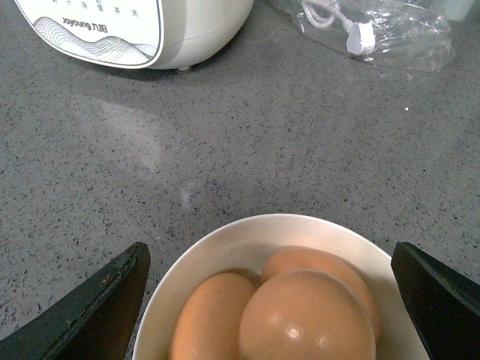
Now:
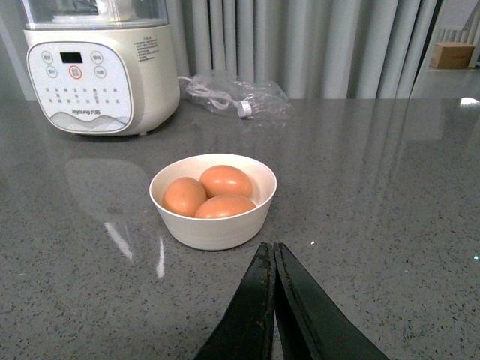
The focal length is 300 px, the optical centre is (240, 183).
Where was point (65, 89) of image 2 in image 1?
out of view
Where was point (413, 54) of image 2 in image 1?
out of view
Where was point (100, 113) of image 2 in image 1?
[107, 31]
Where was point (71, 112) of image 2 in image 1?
[62, 20]
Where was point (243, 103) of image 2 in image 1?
[363, 28]
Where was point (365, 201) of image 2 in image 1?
out of view
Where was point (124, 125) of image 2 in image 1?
[147, 59]
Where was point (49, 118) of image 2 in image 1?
[32, 24]
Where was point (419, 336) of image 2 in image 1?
out of view
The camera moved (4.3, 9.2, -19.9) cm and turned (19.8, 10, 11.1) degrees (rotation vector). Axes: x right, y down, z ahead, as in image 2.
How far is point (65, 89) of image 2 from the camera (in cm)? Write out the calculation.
In image 1: out of view, so can't triangulate
Depth ≈ 42.7 cm
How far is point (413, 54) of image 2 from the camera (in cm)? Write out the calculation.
In image 1: out of view, so can't triangulate
Depth ≈ 65.5 cm
